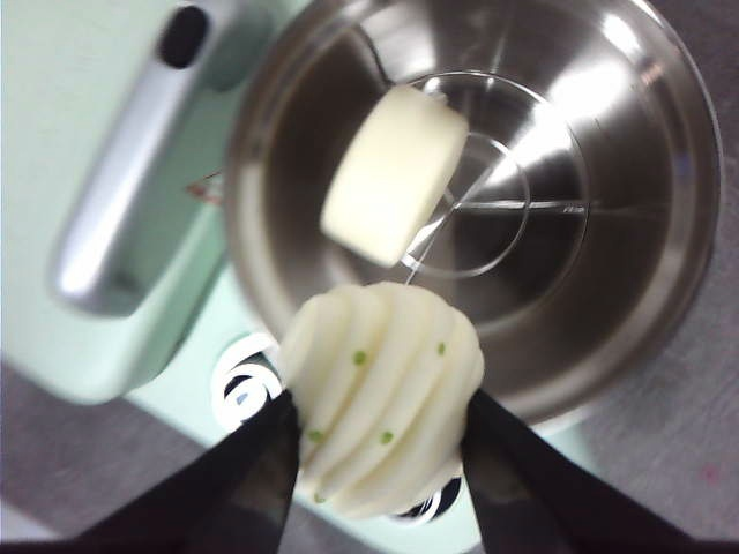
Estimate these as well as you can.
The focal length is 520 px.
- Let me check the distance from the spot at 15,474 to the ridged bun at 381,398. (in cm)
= 35.9
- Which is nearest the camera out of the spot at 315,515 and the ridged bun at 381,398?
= ridged bun at 381,398
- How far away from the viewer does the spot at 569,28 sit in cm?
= 16.7
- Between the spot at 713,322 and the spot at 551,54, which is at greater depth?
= spot at 713,322
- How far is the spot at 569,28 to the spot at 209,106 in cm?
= 13.2
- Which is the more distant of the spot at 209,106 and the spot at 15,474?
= spot at 15,474
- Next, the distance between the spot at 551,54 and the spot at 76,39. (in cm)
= 19.6
